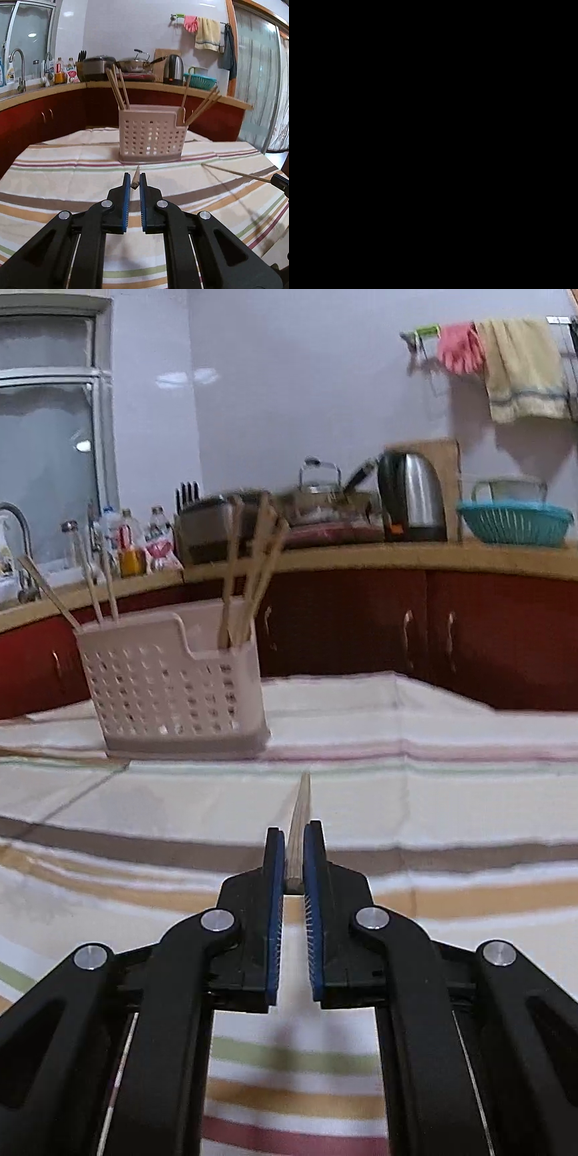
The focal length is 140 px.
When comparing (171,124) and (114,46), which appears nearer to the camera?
(171,124)

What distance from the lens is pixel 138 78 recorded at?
888 millimetres

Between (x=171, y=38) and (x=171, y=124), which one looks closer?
(x=171, y=124)

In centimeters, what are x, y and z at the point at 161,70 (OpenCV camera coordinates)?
(16.3, -68.2, 113.7)

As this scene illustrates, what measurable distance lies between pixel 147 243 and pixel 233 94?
1.36 metres

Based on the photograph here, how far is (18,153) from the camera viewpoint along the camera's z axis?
18.42 inches

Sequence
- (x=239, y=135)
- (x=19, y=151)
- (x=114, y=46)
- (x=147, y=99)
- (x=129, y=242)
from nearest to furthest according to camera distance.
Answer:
(x=129, y=242)
(x=19, y=151)
(x=147, y=99)
(x=114, y=46)
(x=239, y=135)

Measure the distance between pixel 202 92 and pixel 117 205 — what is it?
765 millimetres

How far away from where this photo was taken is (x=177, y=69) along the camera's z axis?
31.75 inches

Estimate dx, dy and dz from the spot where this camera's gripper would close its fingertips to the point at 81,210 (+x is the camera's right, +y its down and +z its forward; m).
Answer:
(-0.106, 0.091, 0.085)

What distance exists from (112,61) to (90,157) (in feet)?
3.27

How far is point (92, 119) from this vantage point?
1004 mm

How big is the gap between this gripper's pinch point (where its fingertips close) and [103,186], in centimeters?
18.2

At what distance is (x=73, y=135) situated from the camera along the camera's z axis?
0.52 m

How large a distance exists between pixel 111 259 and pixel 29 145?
0.48 meters

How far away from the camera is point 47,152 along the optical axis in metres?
0.37

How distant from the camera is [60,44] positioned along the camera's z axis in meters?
0.96

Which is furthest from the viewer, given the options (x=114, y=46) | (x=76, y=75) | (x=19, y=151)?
(x=114, y=46)

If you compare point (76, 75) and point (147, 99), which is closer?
point (147, 99)

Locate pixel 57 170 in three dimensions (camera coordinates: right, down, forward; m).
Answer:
(-0.229, 0.069, 0.302)

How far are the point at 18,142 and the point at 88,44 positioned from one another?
1461 mm

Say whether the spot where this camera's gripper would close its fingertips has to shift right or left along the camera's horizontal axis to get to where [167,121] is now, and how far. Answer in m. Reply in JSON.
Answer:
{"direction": "right", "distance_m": 0.066}

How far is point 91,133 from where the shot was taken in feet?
1.79

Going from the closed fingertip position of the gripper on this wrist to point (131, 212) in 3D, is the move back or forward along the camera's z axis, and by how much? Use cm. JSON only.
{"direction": "forward", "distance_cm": 10.1}

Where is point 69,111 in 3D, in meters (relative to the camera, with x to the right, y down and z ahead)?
(-0.490, -0.222, 0.786)

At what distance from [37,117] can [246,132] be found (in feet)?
6.67

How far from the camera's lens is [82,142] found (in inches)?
18.27
